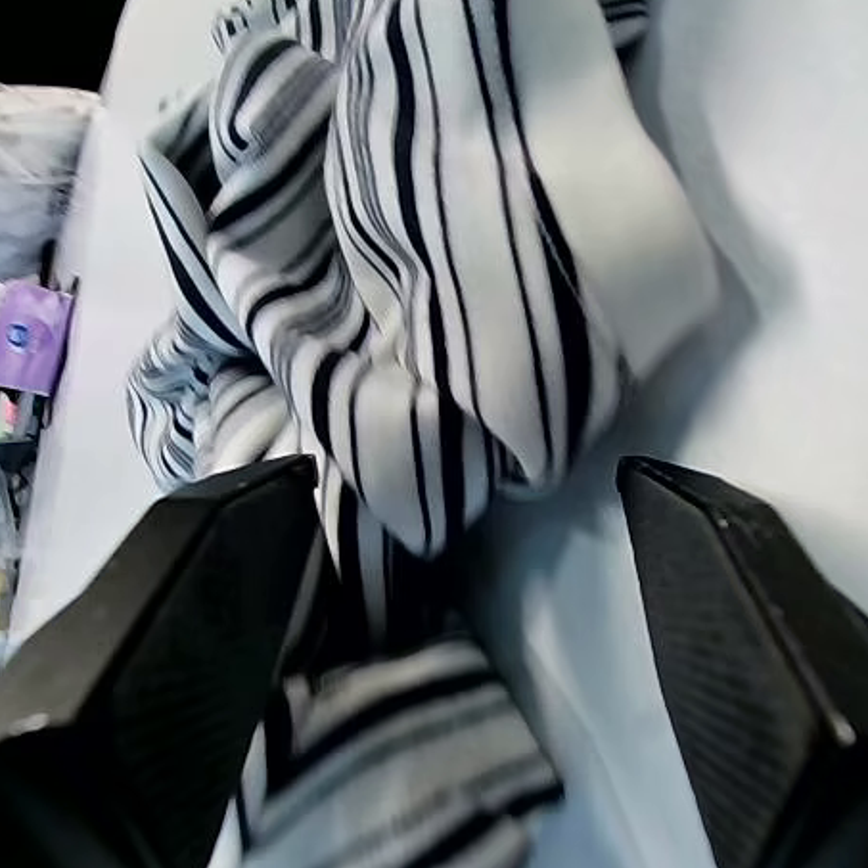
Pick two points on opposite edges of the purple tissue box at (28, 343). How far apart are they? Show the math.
Physical size ≈ 11.3 cm
Edges: (16, 390), (43, 290)
Apparent size = sqrt((43 - 16)^2 + (390 - 290)^2) = 104 px
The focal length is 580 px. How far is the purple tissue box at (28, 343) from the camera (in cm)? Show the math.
Distance = focal length * physical size / apparent size = 580 * 11.3 / 104 = 63.0 cm
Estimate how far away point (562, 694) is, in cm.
10.4
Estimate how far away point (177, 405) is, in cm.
20.5
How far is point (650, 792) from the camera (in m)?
0.09
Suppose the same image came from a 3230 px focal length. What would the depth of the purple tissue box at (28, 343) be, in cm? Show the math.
Distance = focal length * physical size / apparent size = 3230 * 11.3 / 104 = 351.0 cm
